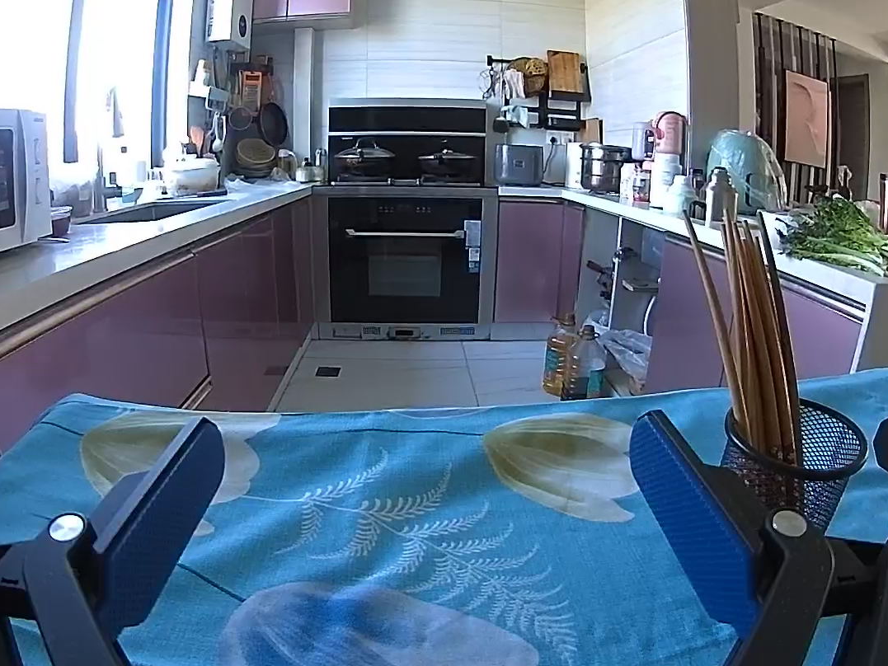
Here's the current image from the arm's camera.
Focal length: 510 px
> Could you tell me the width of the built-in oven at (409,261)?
0.82 metres
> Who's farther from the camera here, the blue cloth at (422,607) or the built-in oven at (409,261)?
the built-in oven
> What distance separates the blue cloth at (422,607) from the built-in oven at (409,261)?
2.25 metres
